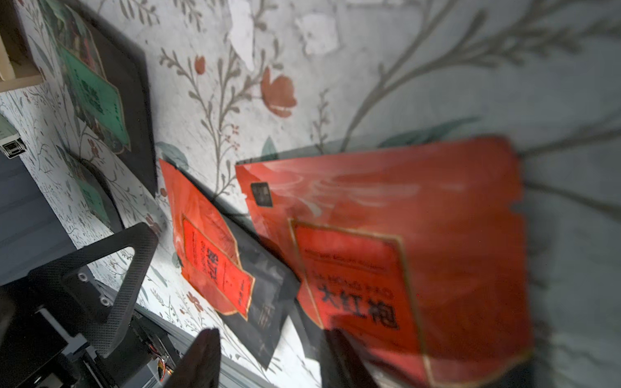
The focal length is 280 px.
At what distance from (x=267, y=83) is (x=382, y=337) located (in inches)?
3.04

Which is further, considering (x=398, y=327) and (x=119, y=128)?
(x=119, y=128)

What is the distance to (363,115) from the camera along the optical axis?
0.066m

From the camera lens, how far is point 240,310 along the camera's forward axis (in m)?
0.135

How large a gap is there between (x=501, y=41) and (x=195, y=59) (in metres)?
0.081

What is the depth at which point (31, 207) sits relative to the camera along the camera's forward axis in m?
0.502

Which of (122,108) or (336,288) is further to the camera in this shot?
(122,108)

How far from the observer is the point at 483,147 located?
0.183 feet

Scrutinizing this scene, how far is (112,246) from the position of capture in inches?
5.92

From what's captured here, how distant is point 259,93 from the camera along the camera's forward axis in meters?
0.079

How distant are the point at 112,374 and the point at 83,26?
0.423 m

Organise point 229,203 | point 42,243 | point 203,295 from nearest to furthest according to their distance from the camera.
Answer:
1. point 229,203
2. point 203,295
3. point 42,243

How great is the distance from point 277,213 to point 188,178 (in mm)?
57

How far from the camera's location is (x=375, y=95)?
6.2 centimetres

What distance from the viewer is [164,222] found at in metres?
0.169

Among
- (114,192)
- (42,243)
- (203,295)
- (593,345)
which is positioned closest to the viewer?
(593,345)

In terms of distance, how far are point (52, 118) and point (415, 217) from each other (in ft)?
0.990

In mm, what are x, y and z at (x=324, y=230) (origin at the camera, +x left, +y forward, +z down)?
(-4, 83, 10)

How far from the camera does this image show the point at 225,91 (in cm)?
8.6

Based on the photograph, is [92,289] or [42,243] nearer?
[92,289]

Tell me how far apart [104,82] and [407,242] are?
0.141m

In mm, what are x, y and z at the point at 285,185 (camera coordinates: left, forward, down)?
(8, 87, -3)

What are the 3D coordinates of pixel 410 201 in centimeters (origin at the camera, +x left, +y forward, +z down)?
(-2.2, 6.5, 0.1)
